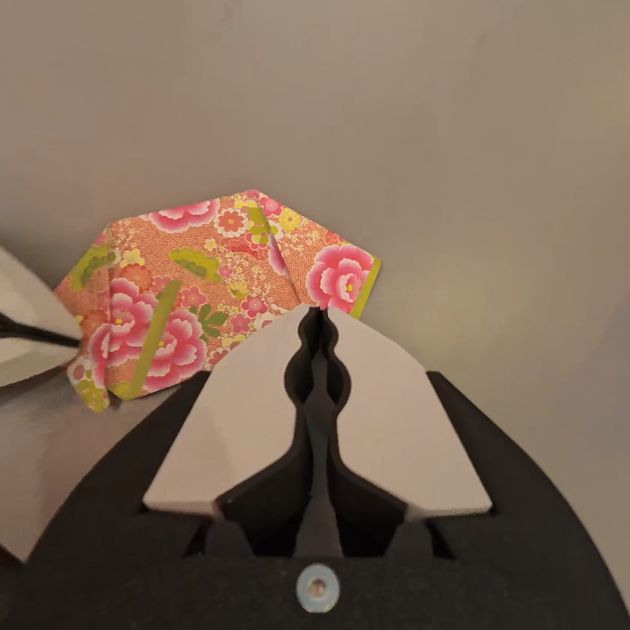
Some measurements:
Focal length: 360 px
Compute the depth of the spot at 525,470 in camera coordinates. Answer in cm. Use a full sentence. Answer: The depth of the spot at 525,470 is 6.7 centimetres.
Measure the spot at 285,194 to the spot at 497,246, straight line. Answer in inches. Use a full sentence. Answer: The real-world distance between the spot at 285,194 and the spot at 497,246 is approximately 3.7 inches.
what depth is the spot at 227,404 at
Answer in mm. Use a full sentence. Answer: Seen from the camera, the spot at 227,404 lies at a depth of 82 millimetres.
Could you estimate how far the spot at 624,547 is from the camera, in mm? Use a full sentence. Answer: In this image, the depth of the spot at 624,547 is roughly 132 millimetres.
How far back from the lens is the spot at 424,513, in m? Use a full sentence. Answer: The estimated depth of the spot at 424,513 from the camera is 0.060 metres.
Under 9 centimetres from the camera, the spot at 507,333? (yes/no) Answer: no
